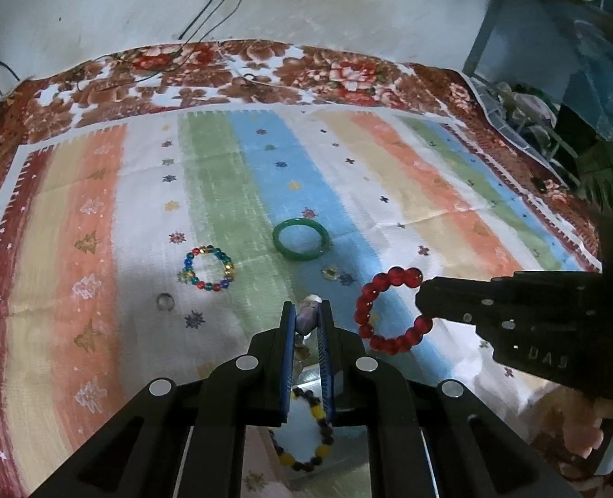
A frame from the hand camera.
I'd like to know the distance between the gold trinket seen at 330,271 and the striped cloth seen at 391,179. In cm, please.
Answer:
27.3 cm.
Looking at this photo, would you say the striped cloth seen at 391,179 is nearer to the camera than the floral blanket seen at 255,75? Write 1 for yes and 0 for no.
Answer:
1
Could you estimate how far the mirrored jewelry box seen at 346,443 is from the camera? In cm, please.
Answer:
22.3 cm.
At what distance from the camera does the gold trinket seen at 330,271 appear? In cm, please.
Answer:
35.7 cm.
Which sits further from the lens, the point at 268,373 or the point at 267,190?
Answer:
The point at 267,190.
